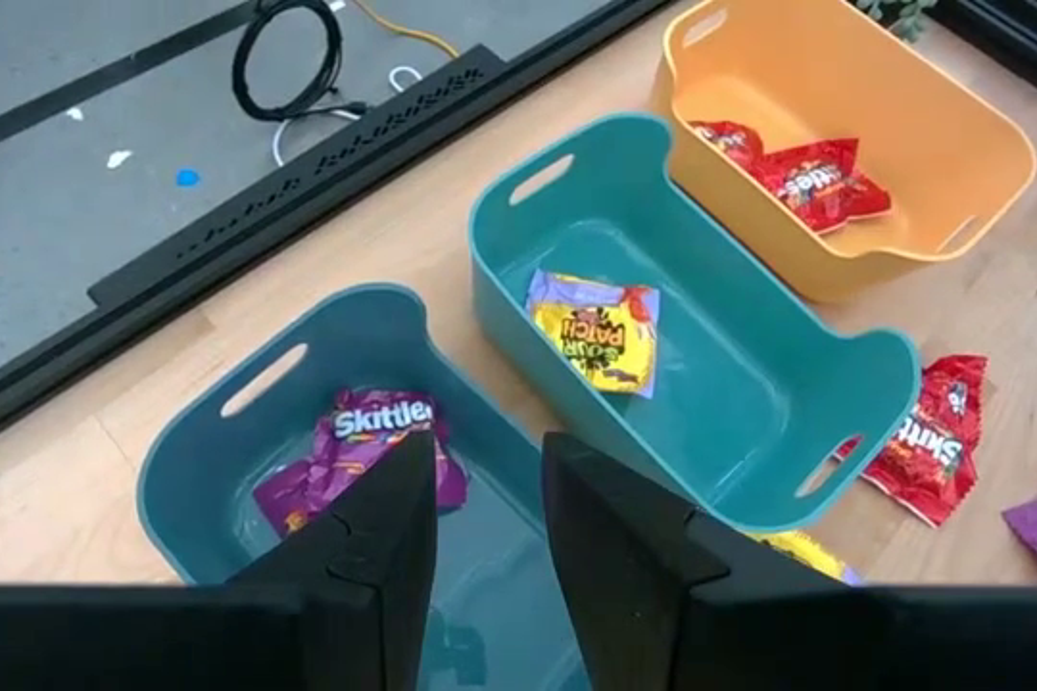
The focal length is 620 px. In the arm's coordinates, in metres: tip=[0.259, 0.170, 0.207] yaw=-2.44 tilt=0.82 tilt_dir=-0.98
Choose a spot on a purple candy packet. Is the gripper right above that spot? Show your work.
Purple candy packet: pixel (375, 415)
Going straight down, the gripper lands at: (417, 588)
Offset right in the image ≈ -0.023 m
Offset up in the image ≈ 0.080 m
Image right, in the arm's axes = (cos(yaw), sin(yaw)) = (cos(-2.44), sin(-2.44)) = (-0.764, -0.645)
Image up, in the arm's axes = (-sin(yaw), cos(yaw)) = (0.645, -0.764)
Move = offset right × image right + offset up × image up = -0.023 × (-0.764, -0.645) + 0.080 × (0.645, -0.764) = (0.069, -0.046) m
New position = tip + move = (0.259, 0.170) + (0.069, -0.046) = (0.328, 0.124) m
Distance to move = √(0.069² + (-0.046)²) = 0.083 m
Lined up (within 0.02 m)? 0.083 ≥ 0.02, so no
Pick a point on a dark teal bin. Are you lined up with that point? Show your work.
Dark teal bin: pixel (500, 634)
Going straight down, the gripper lands at: (417, 588)
Offset right in the image ≈ 0.039 m
Offset up in the image ≈ -0.020 m
Image right, in the arm's axes = (cos(yaw), sin(yaw)) = (cos(-2.44), sin(-2.44)) = (-0.764, -0.645)
Image up, in the arm's axes = (-sin(yaw), cos(yaw)) = (0.645, -0.764)
Move = offset right × image right + offset up × image up = 0.039 × (-0.764, -0.645) + (-0.020) × (0.645, -0.764) = (-0.043, -0.010) m
New position = tip + move = (0.259, 0.170) + (-0.043, -0.010) = (0.216, 0.160) m
Distance to move = √((-0.043)² + (-0.010)²) = 0.044 m
Lined up (within 0.02 m)? 0.044 ≥ 0.02, so no
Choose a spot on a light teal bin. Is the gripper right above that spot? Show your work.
Light teal bin: pixel (772, 386)
Going straight down, the gripper lands at: (417, 588)
Offset right in the image ≈ 0.203 m
Offset up in the image ≈ 0.109 m
Image right, in the arm's axes = (cos(yaw), sin(yaw)) = (cos(-2.44), sin(-2.44)) = (-0.764, -0.645)
Image up, in the arm's axes = (-sin(yaw), cos(yaw)) = (0.645, -0.764)
Move = offset right × image right + offset up × image up = 0.203 × (-0.764, -0.645) + 0.109 × (0.645, -0.764) = (-0.085, -0.214) m
New position = tip + move = (0.259, 0.170) + (-0.085, -0.214) = (0.174, -0.044) m
Distance to move = √((-0.085)² + (-0.214)²) = 0.230 m
Lined up (within 0.02 m)? 0.230 ≥ 0.02, so no
